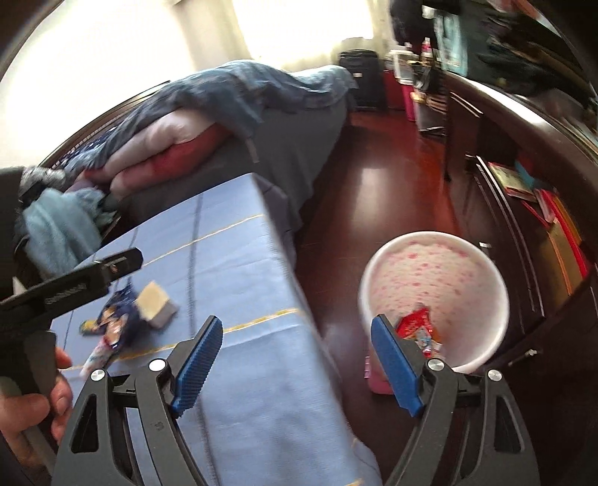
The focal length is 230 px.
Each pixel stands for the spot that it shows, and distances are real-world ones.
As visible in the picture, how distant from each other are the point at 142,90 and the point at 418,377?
10.169 ft

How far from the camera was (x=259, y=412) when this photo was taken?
0.14m

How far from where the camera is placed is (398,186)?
1100 millimetres

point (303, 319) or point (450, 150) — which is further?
point (450, 150)

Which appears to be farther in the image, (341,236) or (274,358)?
(341,236)

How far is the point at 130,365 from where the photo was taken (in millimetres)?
189

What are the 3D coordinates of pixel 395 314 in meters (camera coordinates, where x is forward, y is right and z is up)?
(0.438, 0.211, -0.120)

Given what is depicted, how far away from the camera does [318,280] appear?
83.9 cm

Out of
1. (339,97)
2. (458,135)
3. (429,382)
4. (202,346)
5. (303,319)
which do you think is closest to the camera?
(429,382)

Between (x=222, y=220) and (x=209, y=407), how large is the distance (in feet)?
0.83

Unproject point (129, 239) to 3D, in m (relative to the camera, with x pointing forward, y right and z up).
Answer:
(0.383, -0.344, 0.037)

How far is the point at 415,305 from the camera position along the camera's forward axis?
43.4 centimetres

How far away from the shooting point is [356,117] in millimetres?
1987

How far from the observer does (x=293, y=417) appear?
136 millimetres

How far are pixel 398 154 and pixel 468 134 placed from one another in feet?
2.55

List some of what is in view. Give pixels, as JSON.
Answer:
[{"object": "dark wood cabinet", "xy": [523, 194]}]

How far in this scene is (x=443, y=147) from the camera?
1.29m

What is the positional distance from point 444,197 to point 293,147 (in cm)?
79.9
